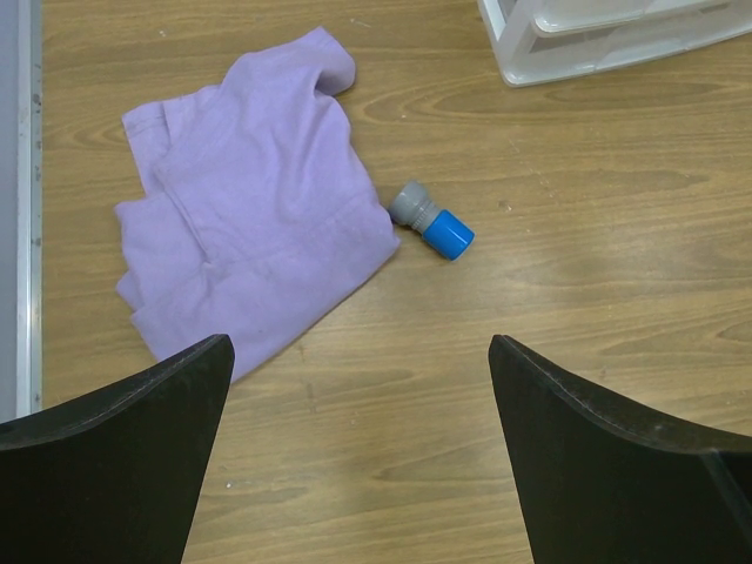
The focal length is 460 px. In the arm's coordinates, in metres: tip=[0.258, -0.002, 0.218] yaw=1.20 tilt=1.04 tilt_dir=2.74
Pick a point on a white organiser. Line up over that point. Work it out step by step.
White organiser: pixel (531, 58)
Going straight down, the gripper lands at: (356, 357)
Error right in the image ≈ 0.134 m
Error up in the image ≈ 0.228 m
Image right, in the arm's axes = (cos(yaw), sin(yaw)) = (cos(1.20), sin(1.20)) = (0.362, 0.932)
Image up, in the arm's axes = (-sin(yaw), cos(yaw)) = (-0.932, 0.362)
Move = error right × image right + error up × image up = 0.134 × (0.362, 0.932) + 0.228 × (-0.932, 0.362) = (-0.164, 0.207) m
Goal = tip + move = (0.258, -0.002) + (-0.164, 0.207) = (0.094, 0.205) m
Distance to move = √((-0.164)² + 0.207²) = 0.264 m
Lined up before moving (within 0.02 m)? 0.264 ≥ 0.02, so no
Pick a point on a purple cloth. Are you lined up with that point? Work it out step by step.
Purple cloth: pixel (260, 223)
Going straight down, the gripper lands at: (356, 357)
Error right in the image ≈ -0.069 m
Error up in the image ≈ 0.092 m
Image right, in the arm's axes = (cos(yaw), sin(yaw)) = (cos(1.20), sin(1.20)) = (0.362, 0.932)
Image up, in the arm's axes = (-sin(yaw), cos(yaw)) = (-0.932, 0.362)
Move = error right × image right + error up × image up = -0.069 × (0.362, 0.932) + 0.092 × (-0.932, 0.362) = (-0.111, -0.031) m
Goal = tip + move = (0.258, -0.002) + (-0.111, -0.031) = (0.147, -0.033) m
Distance to move = √((-0.111)² + (-0.031)²) = 0.115 m
Lined up (within 0.02 m)? 0.115 ≥ 0.02, so no
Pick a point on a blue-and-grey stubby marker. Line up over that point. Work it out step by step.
Blue-and-grey stubby marker: pixel (414, 208)
Going straight down, the gripper lands at: (356, 357)
Error right in the image ≈ 0.041 m
Error up in the image ≈ 0.106 m
Image right, in the arm's axes = (cos(yaw), sin(yaw)) = (cos(1.20), sin(1.20)) = (0.362, 0.932)
Image up, in the arm's axes = (-sin(yaw), cos(yaw)) = (-0.932, 0.362)
Move = error right × image right + error up × image up = 0.041 × (0.362, 0.932) + 0.106 × (-0.932, 0.362) = (-0.084, 0.077) m
Goal = tip + move = (0.258, -0.002) + (-0.084, 0.077) = (0.174, 0.075) m
Distance to move = √((-0.084)² + 0.077²) = 0.114 m
Lined up before moving (within 0.02 m)? 0.114 ≥ 0.02, so no
